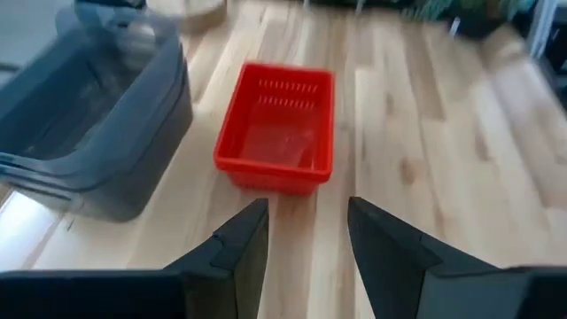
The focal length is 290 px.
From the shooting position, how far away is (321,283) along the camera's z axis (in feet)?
0.908

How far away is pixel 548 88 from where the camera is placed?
1.485ft

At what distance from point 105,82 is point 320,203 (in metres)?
0.310

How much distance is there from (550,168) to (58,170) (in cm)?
52.8

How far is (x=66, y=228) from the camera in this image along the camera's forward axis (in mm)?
294

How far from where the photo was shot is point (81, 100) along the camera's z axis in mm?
346

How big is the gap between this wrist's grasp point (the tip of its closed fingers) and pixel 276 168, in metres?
0.162

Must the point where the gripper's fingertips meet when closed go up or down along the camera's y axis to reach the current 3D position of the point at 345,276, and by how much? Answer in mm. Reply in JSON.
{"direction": "down", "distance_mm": 94}

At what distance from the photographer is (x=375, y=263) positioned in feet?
0.267

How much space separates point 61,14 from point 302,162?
0.313 metres

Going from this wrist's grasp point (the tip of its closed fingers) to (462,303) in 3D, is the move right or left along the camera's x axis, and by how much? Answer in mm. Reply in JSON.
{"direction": "right", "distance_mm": 20}

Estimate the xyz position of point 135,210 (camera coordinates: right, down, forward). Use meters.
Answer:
(-0.156, 0.050, 0.296)

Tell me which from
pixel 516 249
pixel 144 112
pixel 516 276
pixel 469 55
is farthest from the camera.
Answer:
pixel 469 55

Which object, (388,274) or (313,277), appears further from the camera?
(313,277)

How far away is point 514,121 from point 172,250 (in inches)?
18.98

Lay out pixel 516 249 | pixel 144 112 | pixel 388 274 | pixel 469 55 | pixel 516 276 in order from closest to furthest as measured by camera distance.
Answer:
pixel 516 276
pixel 388 274
pixel 144 112
pixel 516 249
pixel 469 55

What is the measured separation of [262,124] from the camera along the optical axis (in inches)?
14.89

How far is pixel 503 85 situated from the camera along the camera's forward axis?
453 mm

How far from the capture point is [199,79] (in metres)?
0.427

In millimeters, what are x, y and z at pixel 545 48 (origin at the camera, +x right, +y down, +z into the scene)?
(457, -201, 500)

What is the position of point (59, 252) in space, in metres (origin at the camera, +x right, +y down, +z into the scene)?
(-0.223, 0.089, 0.281)

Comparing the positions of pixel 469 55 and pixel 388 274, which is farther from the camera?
pixel 469 55

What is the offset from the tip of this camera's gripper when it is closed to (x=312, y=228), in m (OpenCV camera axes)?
(0.018, 0.051, 0.198)

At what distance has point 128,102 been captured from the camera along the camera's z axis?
23.2cm

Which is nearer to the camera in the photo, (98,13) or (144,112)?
(144,112)

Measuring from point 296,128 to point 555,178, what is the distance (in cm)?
33.2
